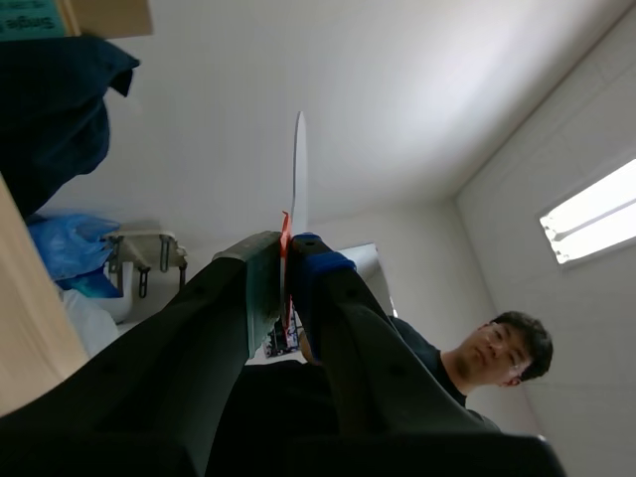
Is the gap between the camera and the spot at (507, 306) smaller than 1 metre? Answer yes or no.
no
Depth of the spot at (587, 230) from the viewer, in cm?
167.3
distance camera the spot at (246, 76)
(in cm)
124.7
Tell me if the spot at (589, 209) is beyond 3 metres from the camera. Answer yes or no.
no
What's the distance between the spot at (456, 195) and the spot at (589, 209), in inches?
40.2
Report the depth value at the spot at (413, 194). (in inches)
96.9
